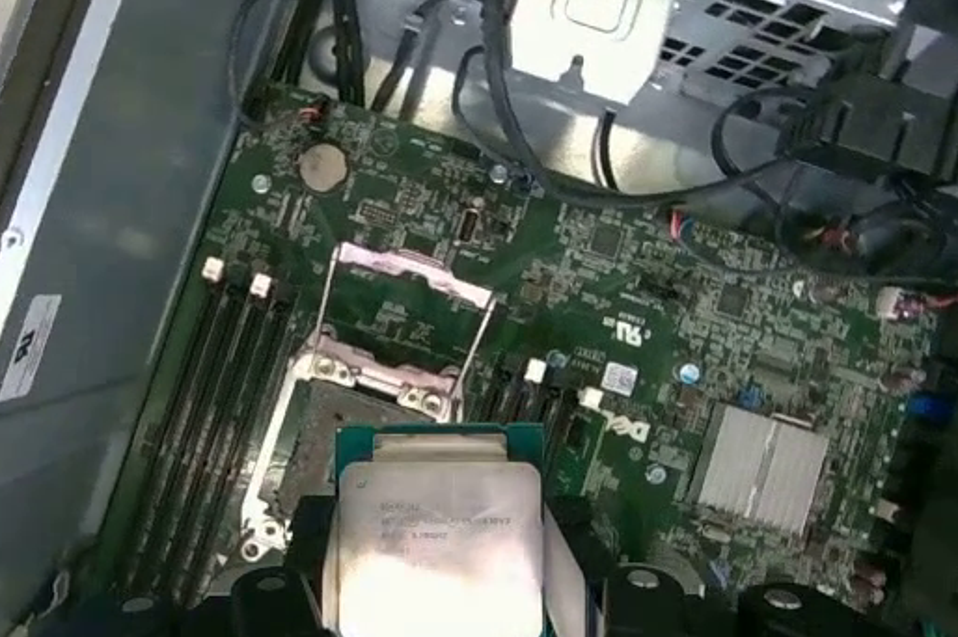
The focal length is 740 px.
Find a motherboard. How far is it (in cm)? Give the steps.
Pixel: (722, 412)
Edges: (171, 325), (869, 548)
Span in pixels = √((869 - 171)² + (548 - 325)²) = 733 px
True span ≈ 30.3 cm
Distance = focal length · true span / span in pixels = 740 · 30.3 / 733 = 30.6 cm
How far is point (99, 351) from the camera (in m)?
0.253
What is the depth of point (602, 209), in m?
0.312
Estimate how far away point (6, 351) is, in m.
0.191
